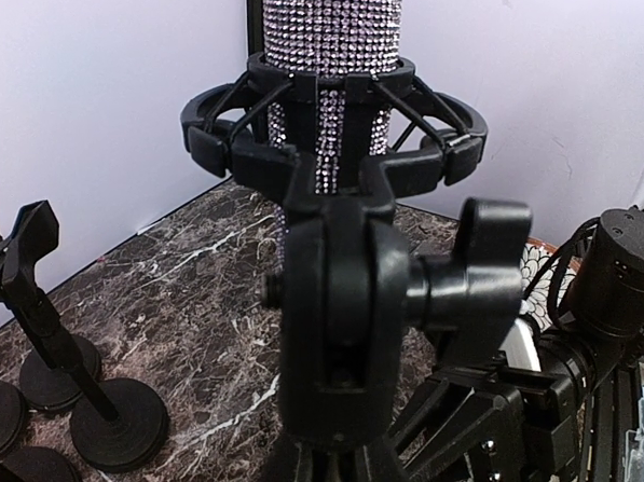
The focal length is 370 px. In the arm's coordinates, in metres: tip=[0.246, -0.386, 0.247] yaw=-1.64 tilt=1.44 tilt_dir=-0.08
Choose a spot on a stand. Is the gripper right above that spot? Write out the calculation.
Stand: pixel (333, 288)
Spot straight below the gripper: (333, 420)
Error right in the picture ≈ -0.002 m
Error up in the picture ≈ -0.015 m, ignoring height (the point only appears above the landing spot because of the viewpoint)
Picture right, in the arm's axes = (cos(yaw), sin(yaw)) = (cos(-1.64), sin(-1.64)) = (-0.069, -0.998)
Picture up, in the arm's axes = (-sin(yaw), cos(yaw)) = (0.998, -0.069)
Move = error right · picture right + error up · picture up = -0.002 · (-0.069, -0.998) + (-0.015) · (0.998, -0.069) = (-0.015, 0.003) m
Goal = tip + move = (0.246, -0.386) + (-0.015, 0.003) = (0.231, -0.383) m
Length of the move = √((-0.015)² + 0.003²) = 0.015 m
Lined up (within 0.02 m)? 0.015 < 0.02, so yes
